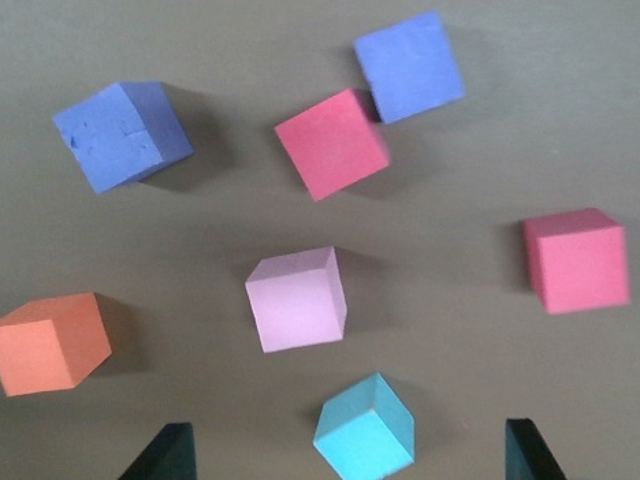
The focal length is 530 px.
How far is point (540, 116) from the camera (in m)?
0.413
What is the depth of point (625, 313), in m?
0.450
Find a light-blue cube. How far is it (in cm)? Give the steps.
Position in the image: (364, 431)
Edge pixels: (339, 394), (392, 474)
Size in the image = √((392 - 339)² + (474 - 394)²) = 96 px
Physical size ≈ 8.1 cm
Distance from the camera = focal length · physical size / size in the image = 530 · 8.1 / 96 = 44.7 cm
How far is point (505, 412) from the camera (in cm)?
48.0
